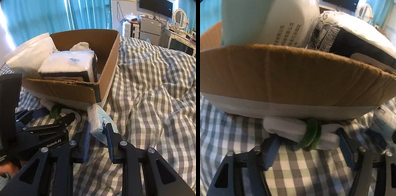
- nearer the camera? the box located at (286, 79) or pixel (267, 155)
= box located at (286, 79)
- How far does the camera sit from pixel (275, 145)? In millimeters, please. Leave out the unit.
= 89
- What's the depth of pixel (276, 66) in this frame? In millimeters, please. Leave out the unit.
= 42
